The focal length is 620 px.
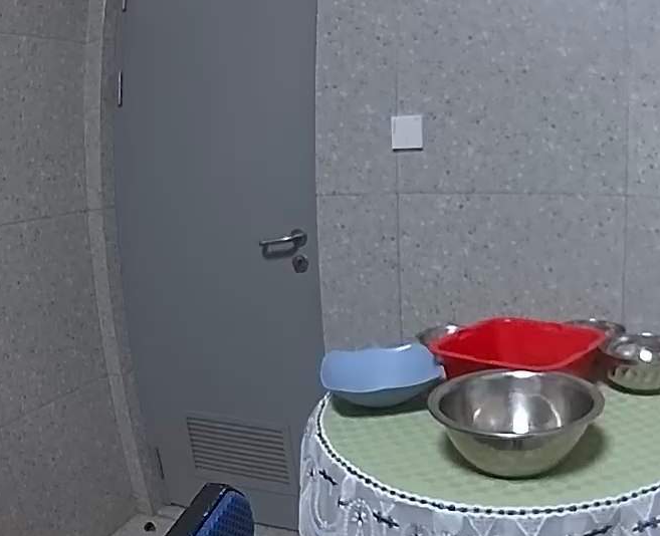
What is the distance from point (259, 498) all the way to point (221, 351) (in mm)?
529

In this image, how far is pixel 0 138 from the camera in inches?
71.85

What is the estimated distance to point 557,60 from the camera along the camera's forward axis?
1.395 metres

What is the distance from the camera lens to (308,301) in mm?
1841

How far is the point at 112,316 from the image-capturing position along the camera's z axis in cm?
222.6

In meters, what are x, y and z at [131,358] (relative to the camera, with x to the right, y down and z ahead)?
(-0.761, 0.319, 2.264)

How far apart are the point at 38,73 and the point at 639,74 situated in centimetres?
185.8

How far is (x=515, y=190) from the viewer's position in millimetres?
1487

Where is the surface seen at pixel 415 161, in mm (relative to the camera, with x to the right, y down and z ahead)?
(214, -276, 1601)

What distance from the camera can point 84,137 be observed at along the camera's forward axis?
214.3 cm

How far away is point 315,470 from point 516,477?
23.9 centimetres

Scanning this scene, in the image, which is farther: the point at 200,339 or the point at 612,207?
the point at 200,339

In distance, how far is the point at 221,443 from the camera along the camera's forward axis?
2114 millimetres

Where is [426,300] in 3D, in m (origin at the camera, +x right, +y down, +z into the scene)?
(0.254, 0.086, 1.642)

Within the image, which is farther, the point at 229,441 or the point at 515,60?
the point at 229,441

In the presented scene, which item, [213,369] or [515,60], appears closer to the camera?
[515,60]

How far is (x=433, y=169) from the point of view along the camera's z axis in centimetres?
158.1

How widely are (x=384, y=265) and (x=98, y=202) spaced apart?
1123 mm

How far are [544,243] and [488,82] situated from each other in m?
0.430

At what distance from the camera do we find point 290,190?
5.945ft

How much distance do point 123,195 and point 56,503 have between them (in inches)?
43.45
